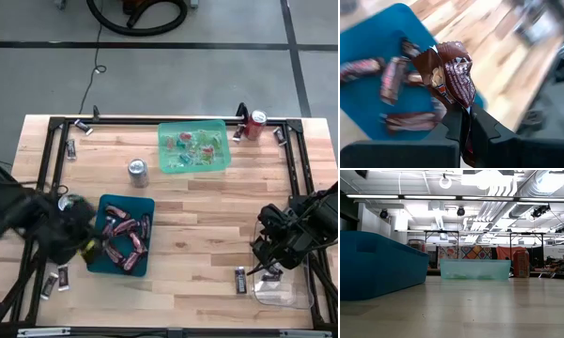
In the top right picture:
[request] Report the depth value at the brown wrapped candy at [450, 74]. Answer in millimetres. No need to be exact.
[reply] 92 millimeters
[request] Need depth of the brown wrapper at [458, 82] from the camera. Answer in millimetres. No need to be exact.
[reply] 92 millimeters
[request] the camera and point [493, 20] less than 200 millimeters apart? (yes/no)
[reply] no
